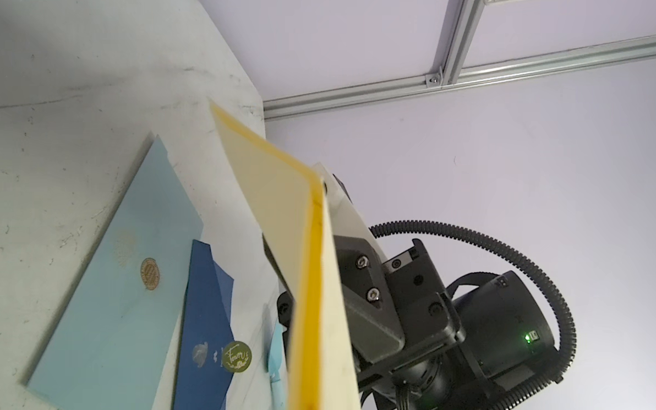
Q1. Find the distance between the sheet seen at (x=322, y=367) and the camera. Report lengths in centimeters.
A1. 7.1

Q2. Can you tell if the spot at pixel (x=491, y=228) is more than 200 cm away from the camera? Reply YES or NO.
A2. NO

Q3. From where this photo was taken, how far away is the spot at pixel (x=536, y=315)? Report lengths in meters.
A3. 0.228

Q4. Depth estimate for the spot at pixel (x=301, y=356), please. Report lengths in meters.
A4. 0.072

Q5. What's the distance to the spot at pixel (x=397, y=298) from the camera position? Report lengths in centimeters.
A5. 20.8

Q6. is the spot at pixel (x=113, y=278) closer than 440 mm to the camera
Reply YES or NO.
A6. YES

